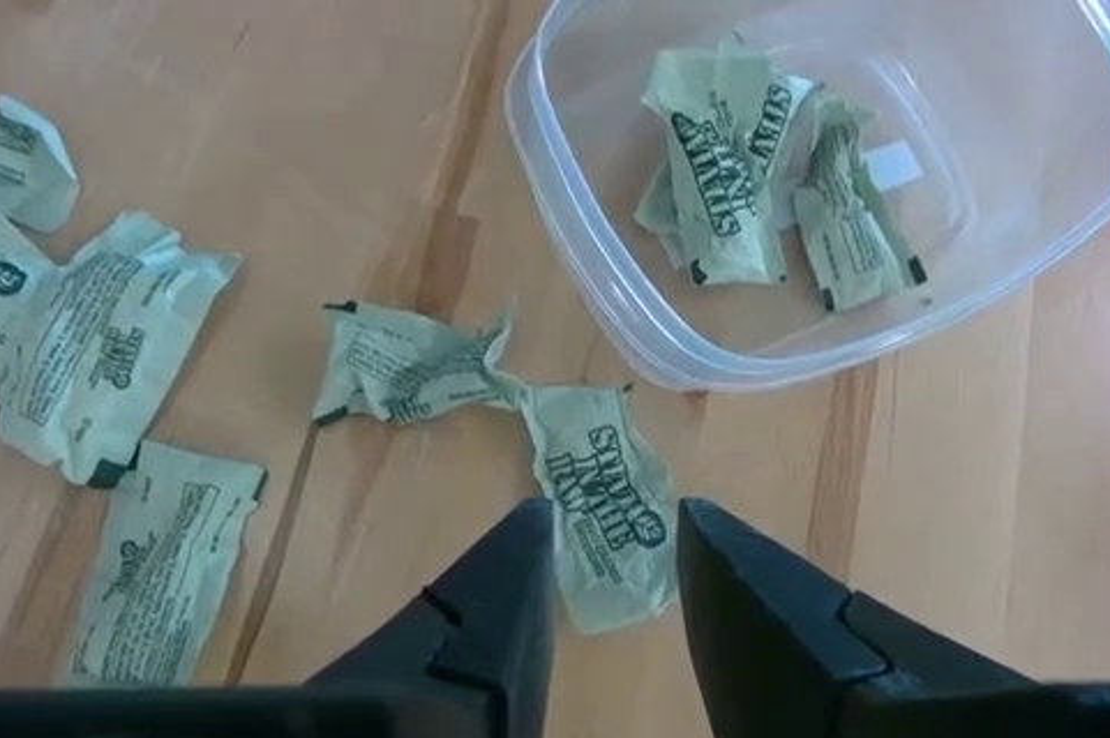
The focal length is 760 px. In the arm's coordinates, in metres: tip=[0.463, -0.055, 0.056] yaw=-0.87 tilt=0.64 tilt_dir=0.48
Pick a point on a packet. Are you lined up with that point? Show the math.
Packet: pixel (603, 520)
Where the gripper would land if lowered straight down: (568, 564)
Offset right in the image ≈ 0.007 m
Offset up in the image ≈ 0.010 m
Image right, in the arm's axes = (cos(yaw), sin(yaw)) = (cos(-0.87), sin(-0.87)) = (0.645, -0.764)
Image up, in the arm's axes = (-sin(yaw), cos(yaw)) = (0.764, 0.645)
Move = offset right * image right + offset up * image up = 0.007 * (0.645, -0.764) + 0.010 * (0.764, 0.645) = (0.012, 0.001) m
New position = tip + move = (0.463, -0.055) + (0.012, 0.001) = (0.475, -0.054) m
Length of the move = sqrt(0.012^2 + 0.001^2) = 0.012 m
Lined up (within 0.02 m)? 0.012 < 0.02, so yes
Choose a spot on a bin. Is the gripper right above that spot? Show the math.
Bin: pixel (1028, 174)
Where the gripper would land if lowered straight down: (568, 564)
Offset right in the image ≈ 0.135 m
Offset up in the image ≈ 0.112 m
Image right, in the arm's axes = (cos(yaw), sin(yaw)) = (cos(-0.87), sin(-0.87)) = (0.645, -0.764)
Image up, in the arm's axes = (-sin(yaw), cos(yaw)) = (0.764, 0.645)
Move = offset right * image right + offset up * image up = 0.135 * (0.645, -0.764) + 0.112 * (0.764, 0.645) = (0.173, -0.031) m
New position = tip + move = (0.463, -0.055) + (0.173, -0.031) = (0.636, -0.086) m
Length of the move = sqrt(0.173^2 + (-0.031)^2) = 0.176 m
Lined up (within 0.02 m)? 0.176 >= 0.02, so no
